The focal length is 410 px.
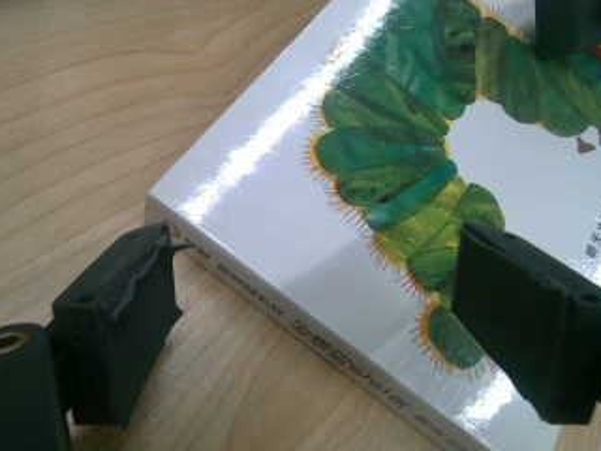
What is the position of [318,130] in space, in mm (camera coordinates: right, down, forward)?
(5, -29, 125)

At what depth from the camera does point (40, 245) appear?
0.11 metres

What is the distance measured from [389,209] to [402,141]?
2.6cm

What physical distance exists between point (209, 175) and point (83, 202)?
0.04 m

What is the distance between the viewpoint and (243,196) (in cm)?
11.9

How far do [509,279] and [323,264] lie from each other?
0.172 ft

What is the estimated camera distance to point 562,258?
0.439 ft

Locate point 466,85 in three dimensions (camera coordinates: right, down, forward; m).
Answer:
(0.062, -0.053, 0.157)

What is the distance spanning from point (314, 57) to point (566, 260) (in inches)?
4.08

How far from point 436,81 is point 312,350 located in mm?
105

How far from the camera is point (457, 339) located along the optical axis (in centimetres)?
12.3

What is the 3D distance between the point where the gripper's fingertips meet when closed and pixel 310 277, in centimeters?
0.8

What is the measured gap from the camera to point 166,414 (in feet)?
0.32

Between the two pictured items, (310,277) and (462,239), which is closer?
(462,239)

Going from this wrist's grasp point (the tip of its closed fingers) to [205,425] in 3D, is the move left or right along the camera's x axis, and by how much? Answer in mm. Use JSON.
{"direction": "left", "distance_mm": 26}

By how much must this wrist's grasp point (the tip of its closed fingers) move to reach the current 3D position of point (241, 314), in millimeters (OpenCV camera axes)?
(-20, 19, 6)

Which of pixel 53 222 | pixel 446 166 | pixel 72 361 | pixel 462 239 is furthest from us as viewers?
pixel 446 166

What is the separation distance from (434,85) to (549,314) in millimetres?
105

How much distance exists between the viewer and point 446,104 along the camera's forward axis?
5.97 inches

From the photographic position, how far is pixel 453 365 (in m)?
0.12

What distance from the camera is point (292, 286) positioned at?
114 mm

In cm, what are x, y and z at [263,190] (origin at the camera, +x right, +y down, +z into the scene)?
(-1.1, -1.0, 12.2)

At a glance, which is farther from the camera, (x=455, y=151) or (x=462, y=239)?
(x=455, y=151)

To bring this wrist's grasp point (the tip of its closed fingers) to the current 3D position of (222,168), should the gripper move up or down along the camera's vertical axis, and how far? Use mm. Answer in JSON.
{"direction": "up", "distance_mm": 25}

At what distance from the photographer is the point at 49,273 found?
10.4 cm

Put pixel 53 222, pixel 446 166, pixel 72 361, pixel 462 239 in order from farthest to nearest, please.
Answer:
pixel 446 166
pixel 53 222
pixel 462 239
pixel 72 361
